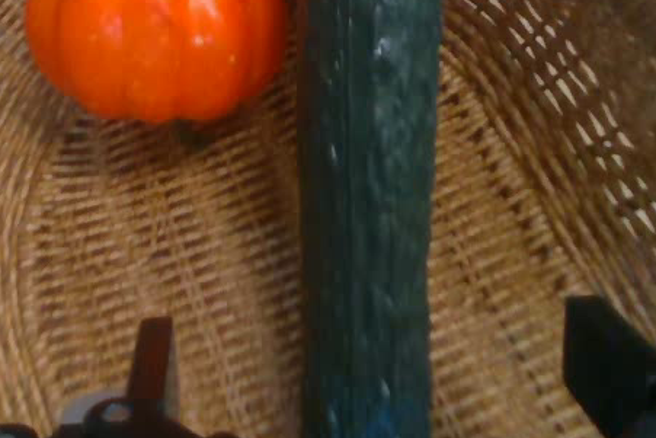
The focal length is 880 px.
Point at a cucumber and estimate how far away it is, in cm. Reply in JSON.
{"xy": [371, 131], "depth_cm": 22.2}
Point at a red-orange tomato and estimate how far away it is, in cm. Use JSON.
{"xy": [156, 21], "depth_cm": 25.0}
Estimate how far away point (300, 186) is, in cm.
24.2
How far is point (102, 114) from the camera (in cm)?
26.6
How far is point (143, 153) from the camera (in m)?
0.31
